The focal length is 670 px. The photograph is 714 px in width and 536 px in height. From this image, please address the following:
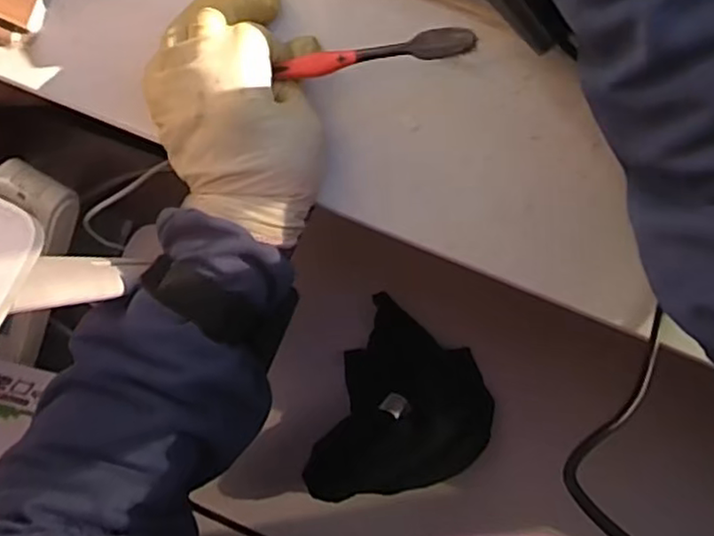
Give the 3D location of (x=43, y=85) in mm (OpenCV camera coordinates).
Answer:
(-186, -108, 387)

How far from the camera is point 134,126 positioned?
39.1cm

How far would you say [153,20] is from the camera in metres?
0.38

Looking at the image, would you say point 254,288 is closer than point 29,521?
No

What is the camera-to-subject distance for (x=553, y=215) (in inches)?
15.02

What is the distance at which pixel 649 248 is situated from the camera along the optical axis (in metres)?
0.31

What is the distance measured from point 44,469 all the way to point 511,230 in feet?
0.89

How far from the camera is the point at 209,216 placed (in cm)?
34.9

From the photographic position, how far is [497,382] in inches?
21.11

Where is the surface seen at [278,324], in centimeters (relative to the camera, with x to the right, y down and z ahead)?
(-4.8, 3.5, 41.0)

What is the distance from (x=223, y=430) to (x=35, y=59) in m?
0.24

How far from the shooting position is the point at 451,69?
0.37 metres

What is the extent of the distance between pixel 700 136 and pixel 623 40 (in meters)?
0.05

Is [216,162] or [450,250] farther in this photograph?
[450,250]

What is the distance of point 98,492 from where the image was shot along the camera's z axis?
1.010 feet

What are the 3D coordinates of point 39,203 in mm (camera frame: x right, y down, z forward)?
(-228, -46, 469)

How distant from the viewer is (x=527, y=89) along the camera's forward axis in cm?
36.8

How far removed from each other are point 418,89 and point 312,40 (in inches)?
2.53

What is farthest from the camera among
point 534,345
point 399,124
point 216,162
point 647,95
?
point 534,345

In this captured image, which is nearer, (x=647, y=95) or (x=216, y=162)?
(x=647, y=95)

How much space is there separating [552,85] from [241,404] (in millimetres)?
243

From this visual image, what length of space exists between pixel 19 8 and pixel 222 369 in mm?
233

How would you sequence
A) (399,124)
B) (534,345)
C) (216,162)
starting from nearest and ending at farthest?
(216,162) → (399,124) → (534,345)
